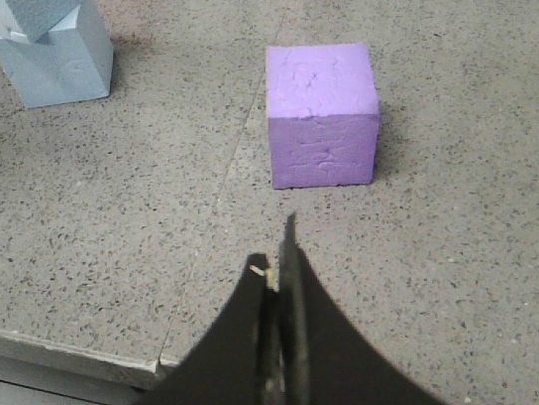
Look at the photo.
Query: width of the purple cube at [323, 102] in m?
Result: 0.056 metres
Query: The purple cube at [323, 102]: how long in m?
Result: 0.080 metres
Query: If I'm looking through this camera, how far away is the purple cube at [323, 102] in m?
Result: 0.253 metres
